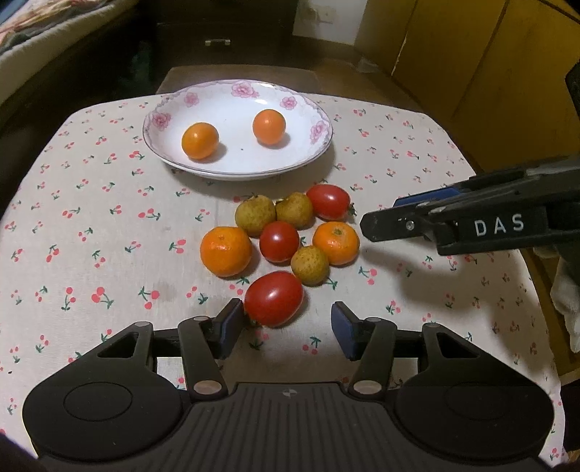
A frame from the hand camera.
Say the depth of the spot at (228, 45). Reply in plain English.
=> The spot at (228, 45) is at a depth of 78.4 centimeters.
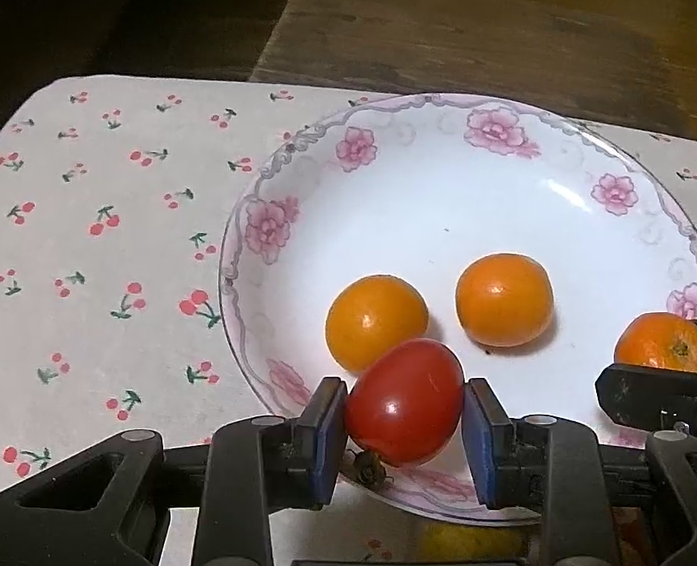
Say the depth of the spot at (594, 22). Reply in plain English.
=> The spot at (594, 22) is at a depth of 38.6 centimeters.
